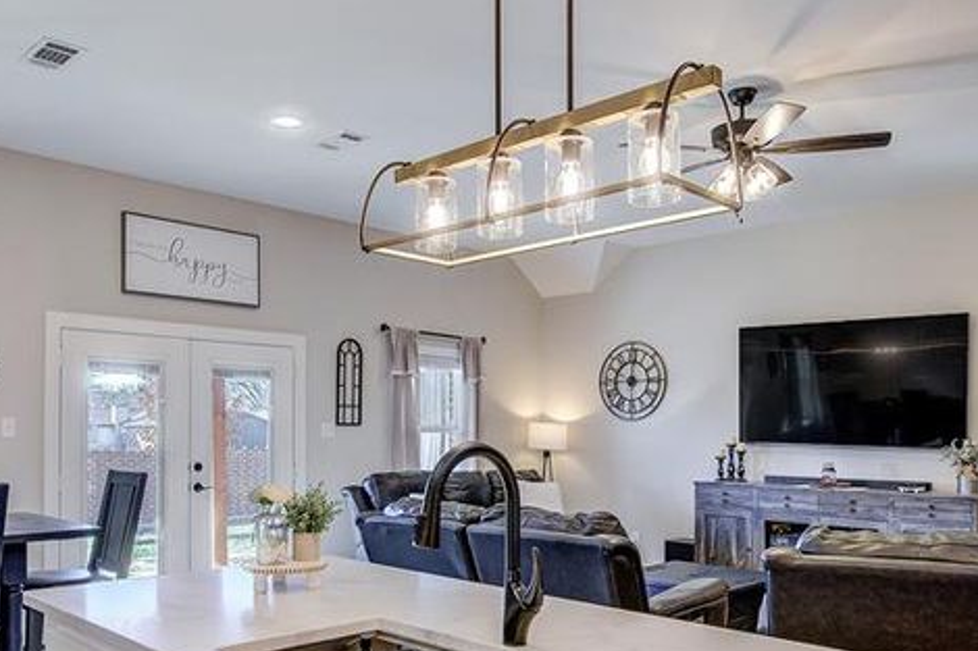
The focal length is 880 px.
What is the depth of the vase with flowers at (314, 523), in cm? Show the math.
Edge pixels: (311, 486), (311, 563)
Actual size ≈ 20.6 cm
Size in pixels = 563 - 486 = 77 px
Depth = focal length · actual size / size in pixels = 880 · 20.6 / 77 = 235.4 cm
